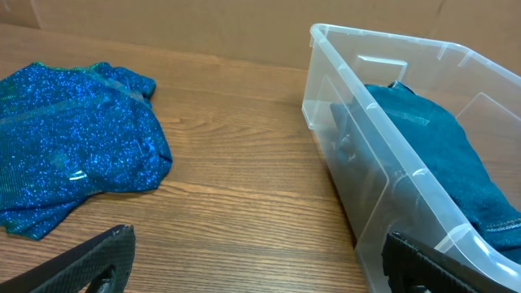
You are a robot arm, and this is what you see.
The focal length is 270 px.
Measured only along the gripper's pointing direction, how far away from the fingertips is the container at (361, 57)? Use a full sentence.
The gripper's remaining advance to be level with the container is 380mm.
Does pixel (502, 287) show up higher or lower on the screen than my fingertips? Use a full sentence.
Pixel (502, 287) is lower in the photo.
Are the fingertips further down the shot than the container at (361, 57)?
Yes.
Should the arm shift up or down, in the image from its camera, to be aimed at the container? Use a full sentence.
For the jaws to point directly at the container, the camera frame direction is up.
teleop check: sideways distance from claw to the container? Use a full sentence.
For the fingers to line up with the container, the hand should shift 163mm right.
